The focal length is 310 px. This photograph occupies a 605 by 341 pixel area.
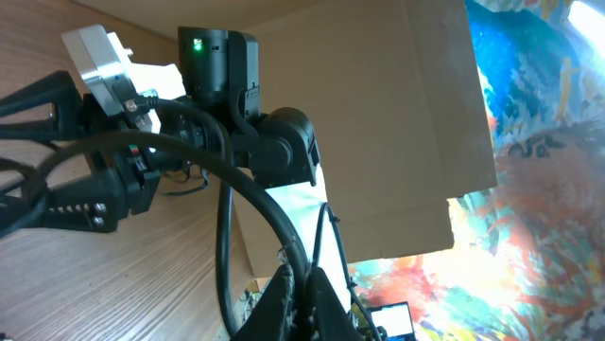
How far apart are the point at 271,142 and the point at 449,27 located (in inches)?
29.38

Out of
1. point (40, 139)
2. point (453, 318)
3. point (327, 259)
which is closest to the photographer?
point (40, 139)

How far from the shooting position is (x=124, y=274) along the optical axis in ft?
1.833

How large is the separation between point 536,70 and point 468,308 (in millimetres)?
1801

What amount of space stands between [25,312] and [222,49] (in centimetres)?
44.1

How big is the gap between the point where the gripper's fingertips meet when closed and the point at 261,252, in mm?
977

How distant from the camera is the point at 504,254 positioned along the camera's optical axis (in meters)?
2.259

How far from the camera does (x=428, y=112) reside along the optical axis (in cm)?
84.4

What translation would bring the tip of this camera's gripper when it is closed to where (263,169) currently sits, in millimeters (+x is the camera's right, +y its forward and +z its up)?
(-35, 180, 36)

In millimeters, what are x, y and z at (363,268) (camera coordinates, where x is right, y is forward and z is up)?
(495, 2521, -799)

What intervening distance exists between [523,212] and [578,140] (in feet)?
1.922

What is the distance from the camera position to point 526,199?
2168 mm

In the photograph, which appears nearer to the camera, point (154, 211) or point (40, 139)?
point (40, 139)

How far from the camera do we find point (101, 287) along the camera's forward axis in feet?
1.679

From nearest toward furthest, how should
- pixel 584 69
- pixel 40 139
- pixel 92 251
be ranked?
pixel 40 139
pixel 92 251
pixel 584 69

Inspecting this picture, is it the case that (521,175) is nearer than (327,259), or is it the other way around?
(327,259)

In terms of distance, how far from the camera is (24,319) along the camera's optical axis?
0.401m

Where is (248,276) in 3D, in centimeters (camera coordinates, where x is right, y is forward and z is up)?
(-18.2, 101.0, -34.5)

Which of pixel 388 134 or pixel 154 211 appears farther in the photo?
pixel 388 134

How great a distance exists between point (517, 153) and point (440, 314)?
136.2cm

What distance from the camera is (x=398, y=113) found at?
0.863 metres

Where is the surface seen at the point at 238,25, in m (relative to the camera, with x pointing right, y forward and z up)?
(-0.187, 0.884, 0.423)

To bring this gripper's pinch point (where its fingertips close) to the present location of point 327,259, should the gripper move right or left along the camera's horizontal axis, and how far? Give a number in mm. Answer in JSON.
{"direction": "right", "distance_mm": 26}

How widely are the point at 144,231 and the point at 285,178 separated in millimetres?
471

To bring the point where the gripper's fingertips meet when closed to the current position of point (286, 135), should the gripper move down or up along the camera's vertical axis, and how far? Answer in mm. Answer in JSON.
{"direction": "up", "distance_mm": 65}

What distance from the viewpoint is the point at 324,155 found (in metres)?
0.927

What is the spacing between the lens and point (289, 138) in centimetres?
27.5
